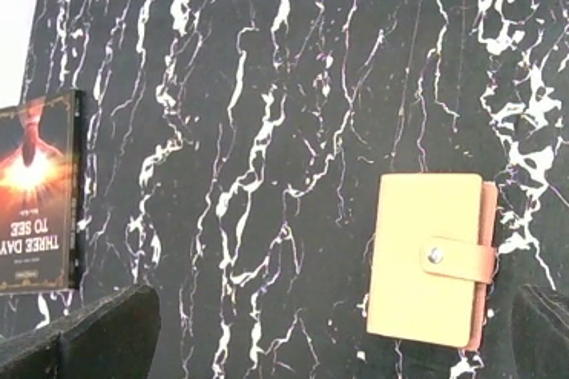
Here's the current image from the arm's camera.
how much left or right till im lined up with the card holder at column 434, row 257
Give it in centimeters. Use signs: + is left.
-5.3

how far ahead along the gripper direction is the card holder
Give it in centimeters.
13.9

